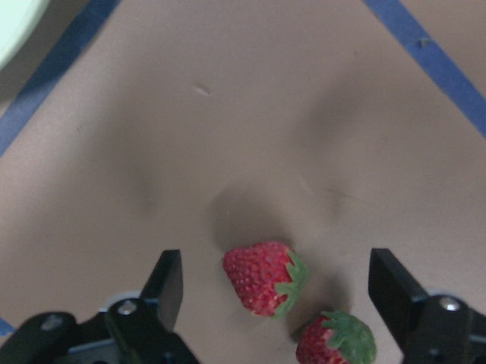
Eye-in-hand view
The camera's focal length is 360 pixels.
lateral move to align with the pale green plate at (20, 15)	0.09 m to the left
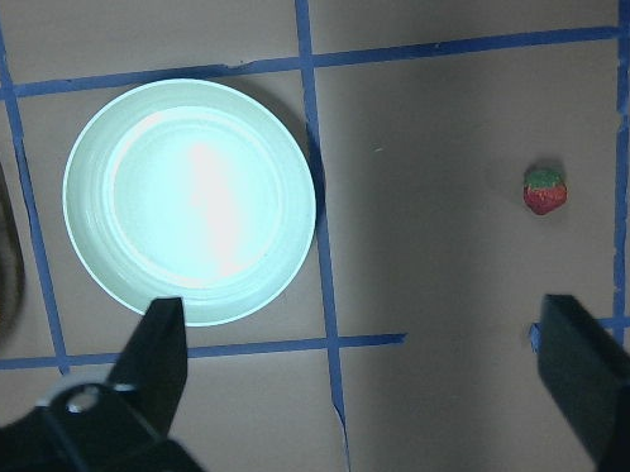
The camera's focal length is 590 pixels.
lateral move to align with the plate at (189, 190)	0.12 m to the left
